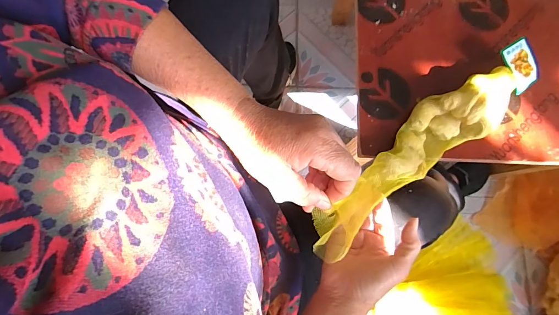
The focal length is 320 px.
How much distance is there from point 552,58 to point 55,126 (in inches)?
23.30

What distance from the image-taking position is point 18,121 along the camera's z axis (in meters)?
0.15

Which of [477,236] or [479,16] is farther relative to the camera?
[477,236]

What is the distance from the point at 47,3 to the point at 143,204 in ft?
0.56

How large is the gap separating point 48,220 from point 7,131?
0.05 meters

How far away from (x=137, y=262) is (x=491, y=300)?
0.93 metres

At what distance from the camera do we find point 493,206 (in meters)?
0.92

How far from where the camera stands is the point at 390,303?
769 mm

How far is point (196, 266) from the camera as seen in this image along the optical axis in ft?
0.65

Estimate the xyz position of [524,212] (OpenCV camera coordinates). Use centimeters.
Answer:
(68.2, 15.3, 88.8)

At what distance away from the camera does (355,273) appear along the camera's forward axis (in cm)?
32.7

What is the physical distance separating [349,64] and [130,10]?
2.627 ft

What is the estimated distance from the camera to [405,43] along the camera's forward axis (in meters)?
0.43

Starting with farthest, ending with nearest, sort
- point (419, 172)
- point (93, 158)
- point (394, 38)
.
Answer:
point (394, 38)
point (419, 172)
point (93, 158)

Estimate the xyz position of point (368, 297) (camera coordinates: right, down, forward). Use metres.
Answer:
(0.088, 0.138, 0.314)

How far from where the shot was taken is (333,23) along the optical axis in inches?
38.84

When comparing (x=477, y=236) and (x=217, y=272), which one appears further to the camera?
(x=477, y=236)

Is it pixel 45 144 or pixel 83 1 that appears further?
pixel 83 1

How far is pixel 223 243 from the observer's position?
22.9 cm

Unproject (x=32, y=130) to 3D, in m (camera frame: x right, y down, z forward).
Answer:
(-0.124, -0.014, 0.160)

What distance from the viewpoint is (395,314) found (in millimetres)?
770

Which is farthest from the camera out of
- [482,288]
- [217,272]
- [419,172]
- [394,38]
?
[482,288]

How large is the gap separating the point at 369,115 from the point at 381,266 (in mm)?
187
